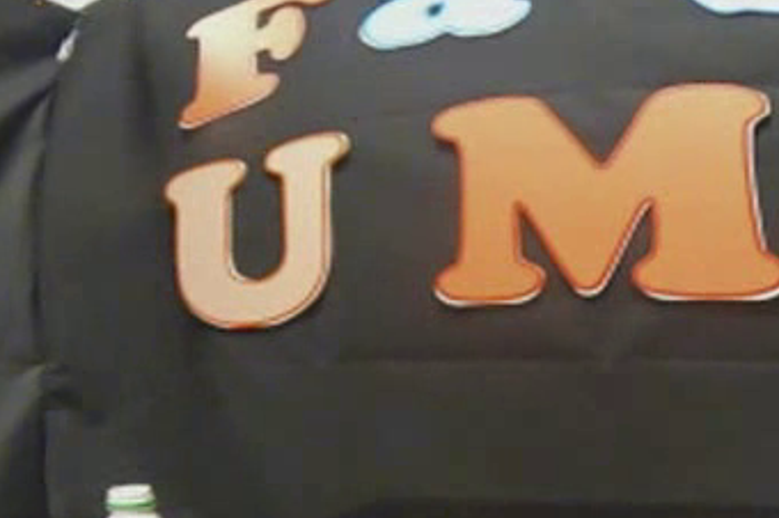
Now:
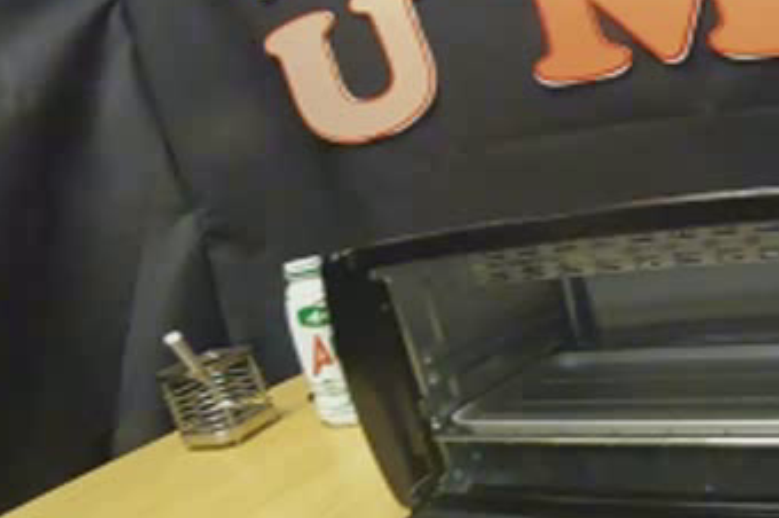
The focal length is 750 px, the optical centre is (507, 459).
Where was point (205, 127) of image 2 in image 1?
[78, 271]
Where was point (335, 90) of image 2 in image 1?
[221, 260]
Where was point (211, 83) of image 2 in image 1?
[101, 220]
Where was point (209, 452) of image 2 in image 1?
out of view
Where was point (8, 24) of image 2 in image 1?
out of view
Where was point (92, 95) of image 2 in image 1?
out of view
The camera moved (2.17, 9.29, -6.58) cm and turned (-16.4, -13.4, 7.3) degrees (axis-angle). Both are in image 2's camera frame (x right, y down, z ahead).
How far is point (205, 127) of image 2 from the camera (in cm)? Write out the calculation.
In image 1: (78, 271)
Lens distortion: too large to triangulate
Depth ≈ 109.4 cm
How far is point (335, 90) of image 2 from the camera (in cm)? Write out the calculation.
In image 1: (221, 260)
Lens distortion: too large to triangulate
Depth ≈ 94.9 cm
